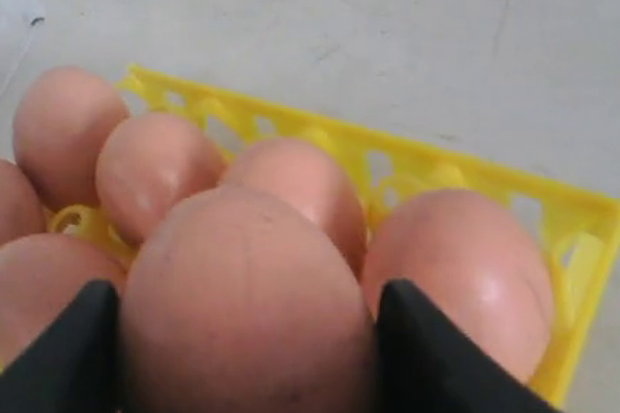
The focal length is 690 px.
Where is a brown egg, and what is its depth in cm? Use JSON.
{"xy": [247, 347], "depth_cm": 9.6}
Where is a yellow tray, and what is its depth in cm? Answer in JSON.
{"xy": [578, 224], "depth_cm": 19.2}
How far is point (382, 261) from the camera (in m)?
0.159
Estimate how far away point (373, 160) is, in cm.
23.3
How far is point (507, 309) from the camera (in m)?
0.145
